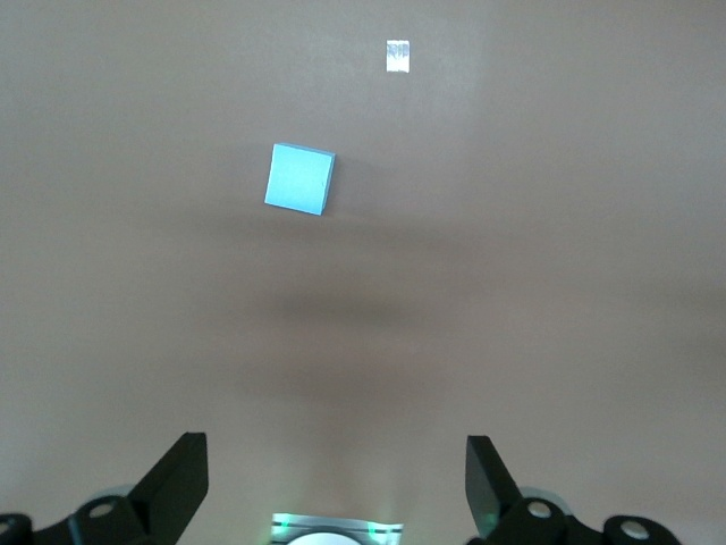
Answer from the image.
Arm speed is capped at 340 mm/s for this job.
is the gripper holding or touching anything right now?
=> No, the gripper is open and isn't touching anything.
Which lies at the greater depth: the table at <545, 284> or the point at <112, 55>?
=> the table at <545, 284>
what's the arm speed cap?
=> 340 mm/s
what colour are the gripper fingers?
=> Black
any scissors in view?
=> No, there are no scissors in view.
